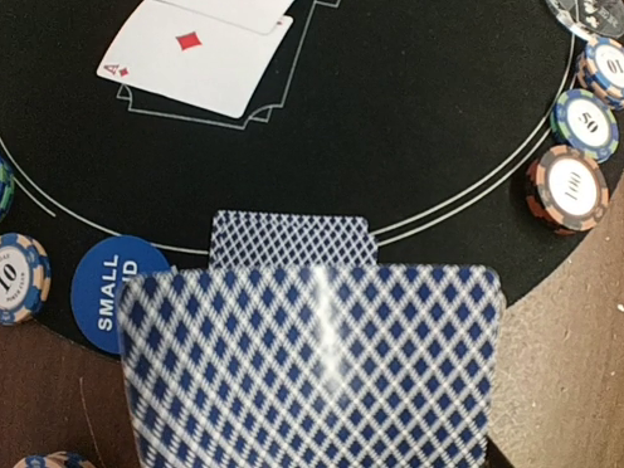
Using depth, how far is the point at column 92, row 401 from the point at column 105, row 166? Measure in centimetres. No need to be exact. 10
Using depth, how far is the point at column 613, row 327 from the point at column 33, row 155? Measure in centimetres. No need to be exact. 29
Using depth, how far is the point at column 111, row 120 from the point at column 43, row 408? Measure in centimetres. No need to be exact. 14
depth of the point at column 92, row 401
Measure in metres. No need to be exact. 0.16
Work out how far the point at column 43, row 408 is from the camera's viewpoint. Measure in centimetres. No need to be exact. 16
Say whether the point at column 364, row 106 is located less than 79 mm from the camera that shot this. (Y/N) N.
